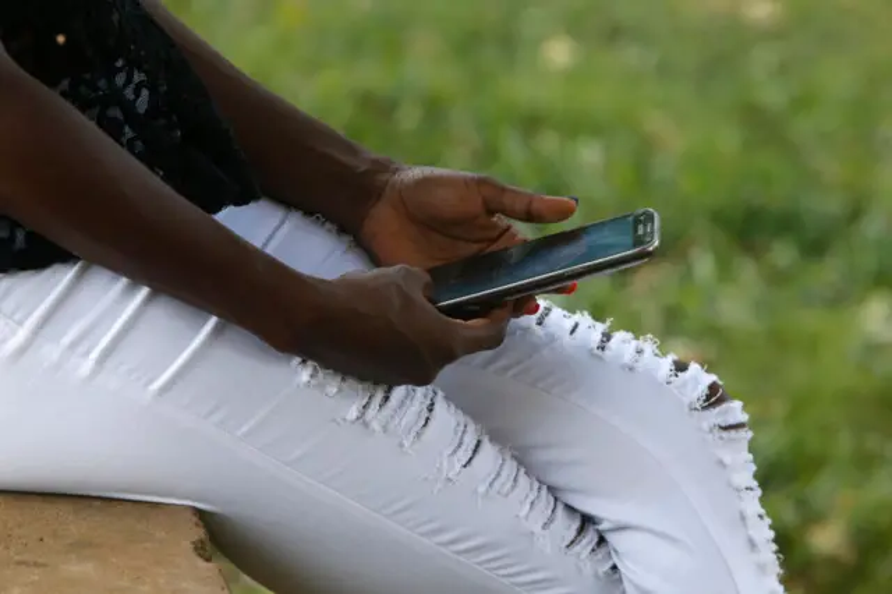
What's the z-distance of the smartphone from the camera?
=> Approx. 111.0 cm
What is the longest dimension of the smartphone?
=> Approx. 13.3 cm
